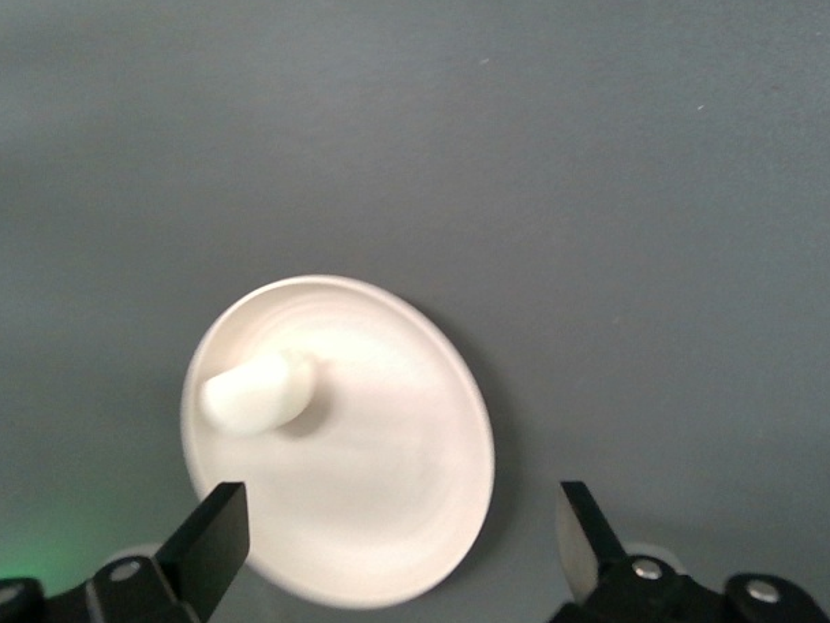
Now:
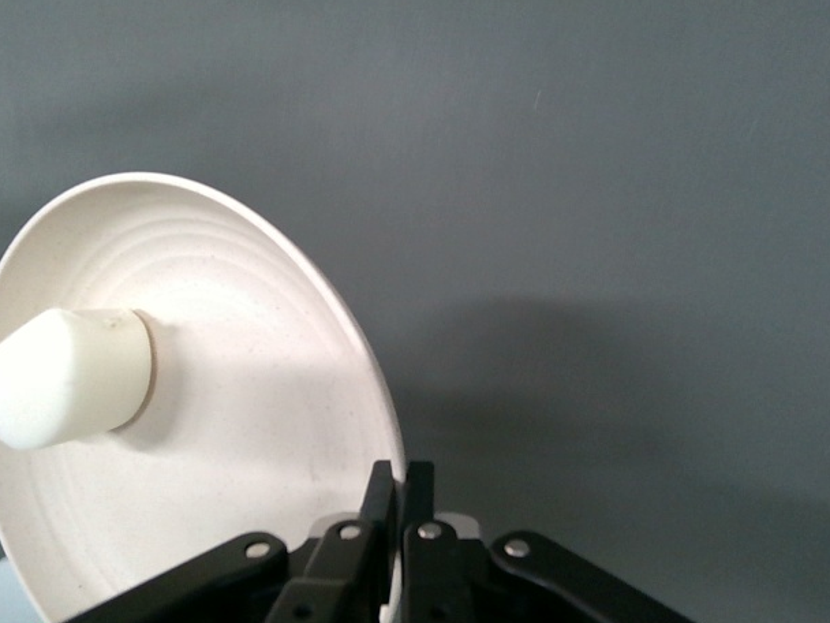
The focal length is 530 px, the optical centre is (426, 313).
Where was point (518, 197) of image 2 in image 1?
[463, 163]
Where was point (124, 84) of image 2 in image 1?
[18, 5]
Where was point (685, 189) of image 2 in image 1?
[635, 164]
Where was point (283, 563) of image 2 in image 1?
on the gripper
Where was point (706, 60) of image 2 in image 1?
[662, 32]
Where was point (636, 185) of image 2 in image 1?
[586, 157]
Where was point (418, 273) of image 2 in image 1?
[353, 241]
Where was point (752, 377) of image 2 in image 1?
[690, 360]
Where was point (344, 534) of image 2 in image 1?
on the gripper
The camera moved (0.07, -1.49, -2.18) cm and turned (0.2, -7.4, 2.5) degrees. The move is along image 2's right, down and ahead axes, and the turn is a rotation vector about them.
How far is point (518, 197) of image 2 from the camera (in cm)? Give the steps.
In image 1: (463, 163)
Lens distortion: small
Corrected for the turn = (463, 163) rotated by (-0.2, 7.4, -2.5) degrees = (526, 159)
Parallax in y = 159 - 197 = -38 px
Pixels from centre = 159 - 313 = -154 px
Depth = (focal length · move down - pixels from centre · move ahead) / parallax = (530 · (-1.49) - (-154) · (-2.18)) / (-38) = (-789.7 - 335.72) / (-38) = -1125.42 / (-38) = 29.6 cm
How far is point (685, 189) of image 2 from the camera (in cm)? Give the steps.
In image 1: (635, 164)
Lens distortion: small
Corrected for the turn = (635, 164) rotated by (-0.2, 7.4, -2.5) degrees = (711, 146)
Parallax in y = 146 - 189 = -43 px
Pixels from centre = 146 - 313 = -167 px
Depth = (focal length · move down - pixels from centre · move ahead) / parallax = (530 · (-1.49) - (-167) · (-2.18)) / (-43) = (-789.7 - 364.06) / (-43) = -1153.76 / (-43) = 26.8 cm
